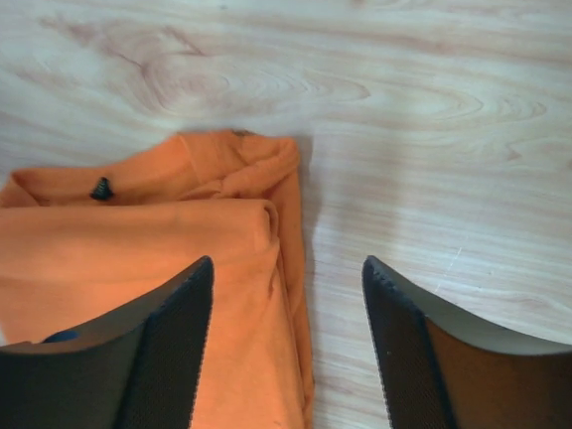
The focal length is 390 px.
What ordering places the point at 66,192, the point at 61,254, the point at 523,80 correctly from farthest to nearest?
the point at 66,192
the point at 61,254
the point at 523,80

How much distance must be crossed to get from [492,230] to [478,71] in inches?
3.53

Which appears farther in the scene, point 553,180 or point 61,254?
point 61,254

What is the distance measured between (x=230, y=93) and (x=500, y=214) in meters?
0.177

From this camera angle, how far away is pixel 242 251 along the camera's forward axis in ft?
0.681

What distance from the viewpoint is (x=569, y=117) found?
0.656 feet

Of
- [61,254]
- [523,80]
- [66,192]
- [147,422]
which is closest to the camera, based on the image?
[147,422]

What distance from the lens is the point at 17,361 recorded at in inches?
1.76

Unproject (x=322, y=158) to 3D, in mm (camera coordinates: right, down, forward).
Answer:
(22, -34, 236)

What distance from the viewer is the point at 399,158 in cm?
22.4

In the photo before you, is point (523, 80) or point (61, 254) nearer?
point (523, 80)

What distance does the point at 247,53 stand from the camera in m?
0.238

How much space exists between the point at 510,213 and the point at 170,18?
240 millimetres

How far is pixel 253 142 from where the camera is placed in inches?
9.13

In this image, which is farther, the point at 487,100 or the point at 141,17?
the point at 141,17

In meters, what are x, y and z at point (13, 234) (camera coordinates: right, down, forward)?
(-0.167, 0.012, 0.235)

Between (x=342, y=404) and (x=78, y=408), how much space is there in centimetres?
23.0

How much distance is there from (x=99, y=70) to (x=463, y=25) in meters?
0.233

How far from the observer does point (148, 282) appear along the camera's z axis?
0.234m

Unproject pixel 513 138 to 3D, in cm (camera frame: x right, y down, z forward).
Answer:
(12.6, -4.2, 20.8)

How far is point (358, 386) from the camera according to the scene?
0.822ft

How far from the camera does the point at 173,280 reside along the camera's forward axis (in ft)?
0.381

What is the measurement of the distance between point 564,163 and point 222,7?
0.218m
